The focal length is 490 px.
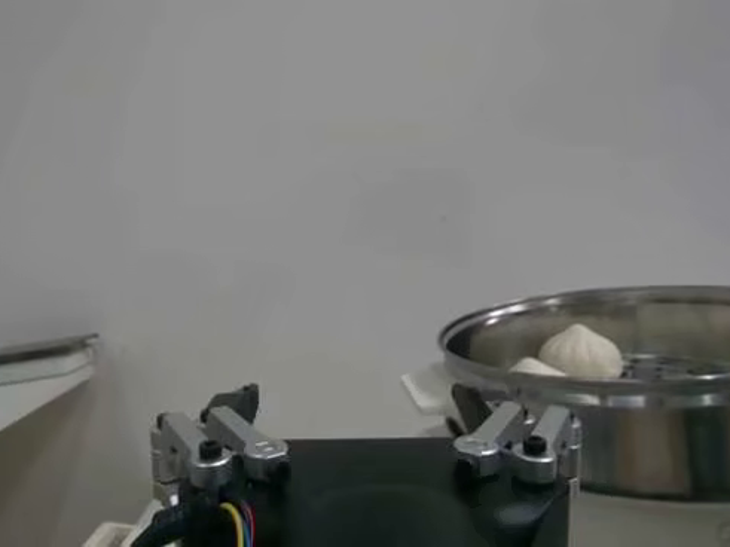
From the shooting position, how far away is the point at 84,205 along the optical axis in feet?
2.168

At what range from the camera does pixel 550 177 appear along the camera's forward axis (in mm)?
700

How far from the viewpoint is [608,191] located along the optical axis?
70.7 cm

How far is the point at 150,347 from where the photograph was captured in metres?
0.684

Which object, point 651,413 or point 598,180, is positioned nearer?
point 651,413

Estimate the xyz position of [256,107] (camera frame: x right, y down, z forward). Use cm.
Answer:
(-15.0, -22.7, 66.5)

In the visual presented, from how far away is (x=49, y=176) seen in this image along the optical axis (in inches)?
25.76

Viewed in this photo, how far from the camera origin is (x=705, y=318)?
1.575 feet

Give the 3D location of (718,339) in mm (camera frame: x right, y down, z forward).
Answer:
(321, 60, 469)

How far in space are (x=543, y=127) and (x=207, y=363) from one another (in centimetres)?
57.5

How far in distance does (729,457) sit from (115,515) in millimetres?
765

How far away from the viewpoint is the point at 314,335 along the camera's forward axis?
0.698m

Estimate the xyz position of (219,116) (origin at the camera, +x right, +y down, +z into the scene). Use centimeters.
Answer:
(-20.1, -21.5, 66.3)

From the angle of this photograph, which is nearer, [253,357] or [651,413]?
[651,413]

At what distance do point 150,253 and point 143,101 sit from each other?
20.9cm

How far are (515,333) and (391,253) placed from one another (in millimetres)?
225

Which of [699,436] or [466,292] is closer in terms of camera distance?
[699,436]

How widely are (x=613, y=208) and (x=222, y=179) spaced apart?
0.546 metres

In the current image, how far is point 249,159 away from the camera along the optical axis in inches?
26.40

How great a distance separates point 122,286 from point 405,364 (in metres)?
0.420

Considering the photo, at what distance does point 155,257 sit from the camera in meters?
0.674
